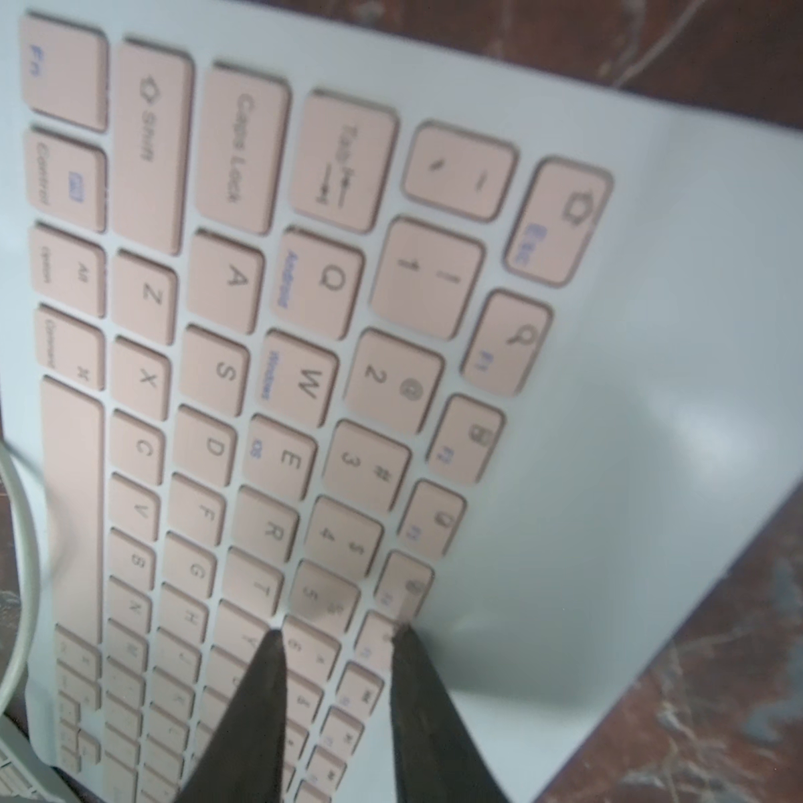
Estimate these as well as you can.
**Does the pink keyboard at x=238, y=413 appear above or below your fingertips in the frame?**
above

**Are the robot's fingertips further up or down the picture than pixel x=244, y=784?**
up

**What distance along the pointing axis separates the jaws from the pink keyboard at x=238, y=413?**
0.017 m

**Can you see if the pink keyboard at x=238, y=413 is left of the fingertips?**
yes

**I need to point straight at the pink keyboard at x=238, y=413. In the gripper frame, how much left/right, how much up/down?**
left by 0.020 m, then up by 0.044 m

